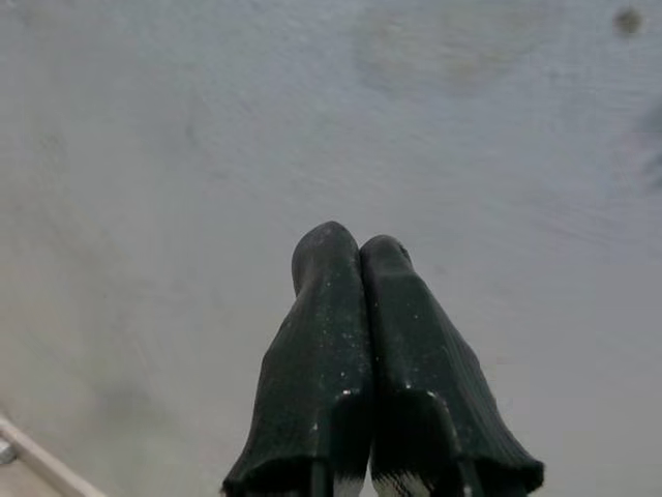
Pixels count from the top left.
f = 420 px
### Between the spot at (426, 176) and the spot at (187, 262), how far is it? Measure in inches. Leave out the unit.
7.3

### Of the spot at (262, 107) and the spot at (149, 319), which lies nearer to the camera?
spot at (262, 107)

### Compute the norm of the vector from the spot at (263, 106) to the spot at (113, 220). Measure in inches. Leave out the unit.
6.9

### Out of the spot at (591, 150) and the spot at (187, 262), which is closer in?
spot at (591, 150)

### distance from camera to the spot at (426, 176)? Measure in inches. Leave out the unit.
7.7

